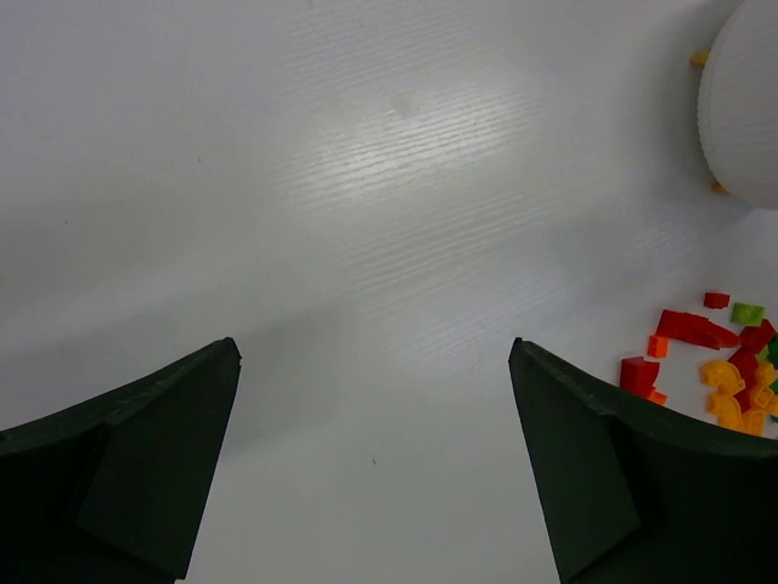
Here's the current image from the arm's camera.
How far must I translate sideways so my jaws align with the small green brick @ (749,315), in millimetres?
right: 280mm

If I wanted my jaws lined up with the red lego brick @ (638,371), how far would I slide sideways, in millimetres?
right: 176mm

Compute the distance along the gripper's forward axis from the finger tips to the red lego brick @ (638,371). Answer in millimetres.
84mm

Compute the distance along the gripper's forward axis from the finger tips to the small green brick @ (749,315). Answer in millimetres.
134mm

